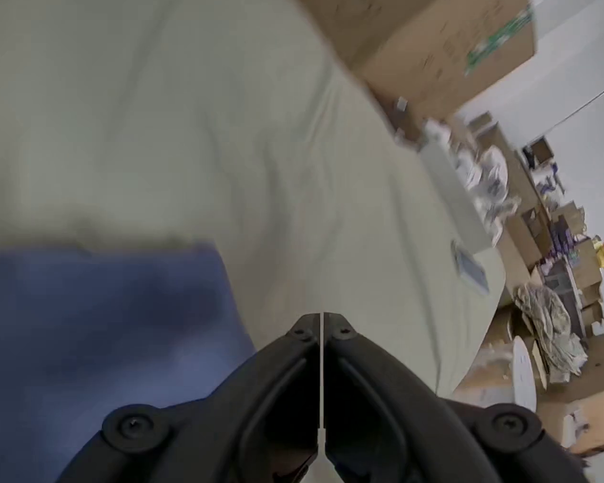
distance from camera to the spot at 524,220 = 113 cm
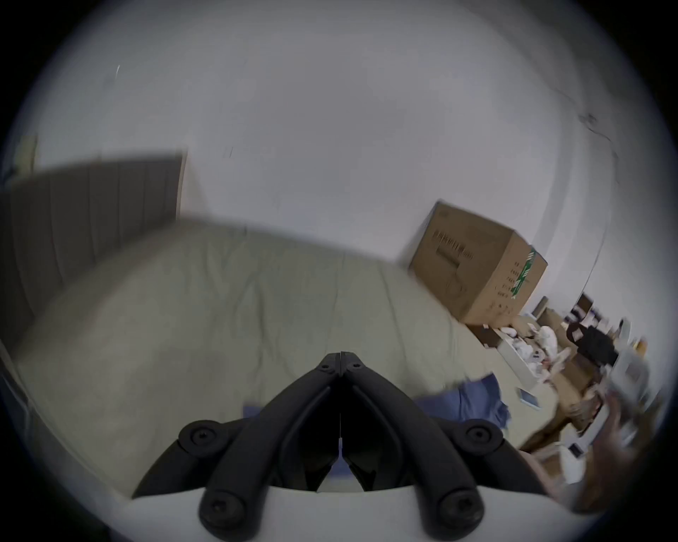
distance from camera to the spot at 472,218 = 87 cm
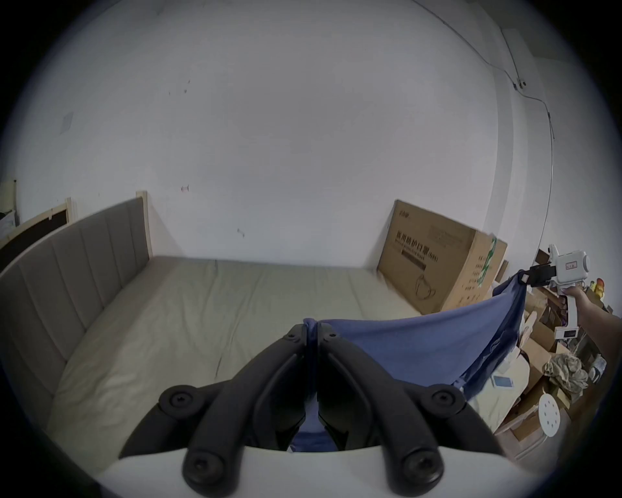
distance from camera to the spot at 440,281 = 74 cm
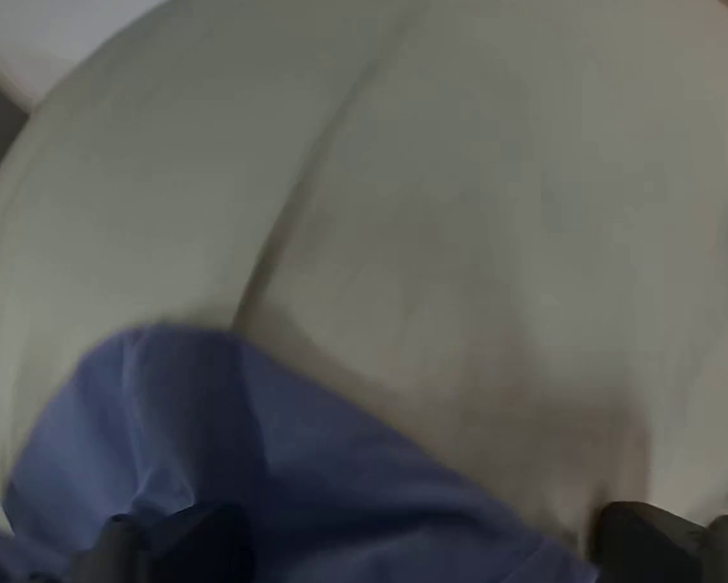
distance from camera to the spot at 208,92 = 20 cm
